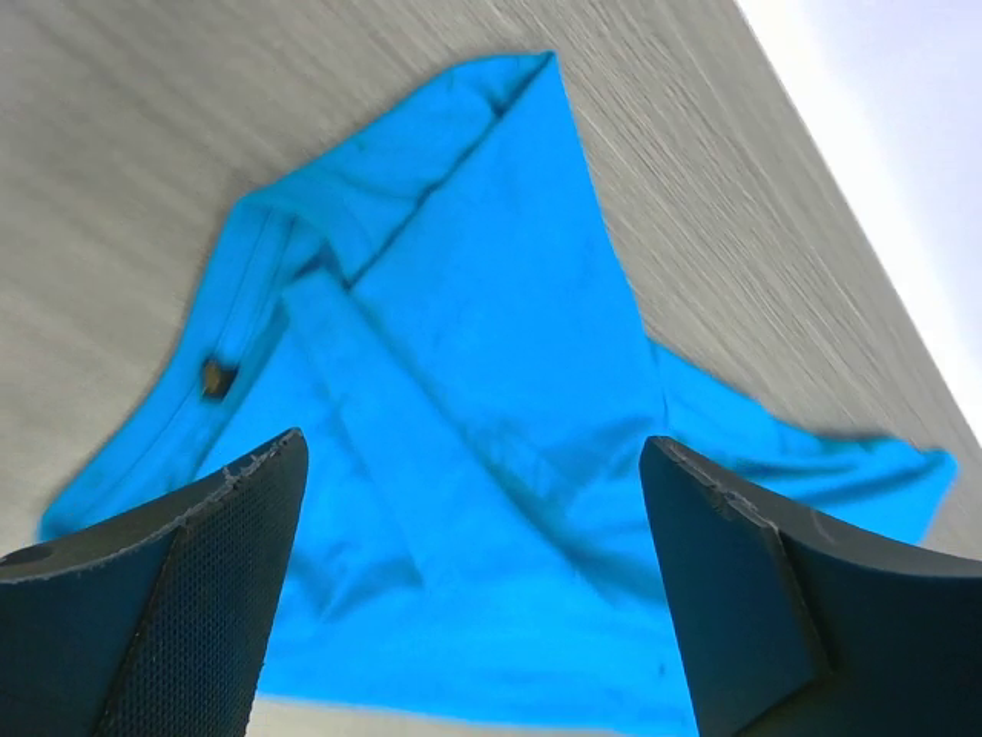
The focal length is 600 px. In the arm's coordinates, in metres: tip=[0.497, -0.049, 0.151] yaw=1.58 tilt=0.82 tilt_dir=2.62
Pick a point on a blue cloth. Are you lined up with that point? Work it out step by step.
Blue cloth: at (418, 300)
Going straight down, the gripper lands at: (341, 365)
Gap right in the picture ≈ 0.035 m
Gap up in the picture ≈ 0.026 m
Picture right, in the arm's axes = (cos(yaw), sin(yaw)) = (cos(1.58), sin(1.58)) = (-0.009, 1.000)
Picture up, in the arm's axes = (-sin(yaw), cos(yaw)) = (-1.000, -0.009)
Move = gap right × picture right + gap up × picture up = 0.035 × (-0.009, 1.000) + 0.026 × (-1.000, -0.009) = (-0.026, 0.035) m
Target = tip + move = (0.497, -0.049) + (-0.026, 0.035) = (0.471, -0.014) m
Length of the move = √((-0.026)² + 0.035²) = 0.044 m
Lined up (within 0.02 m)? 0.044 ≥ 0.02, so no
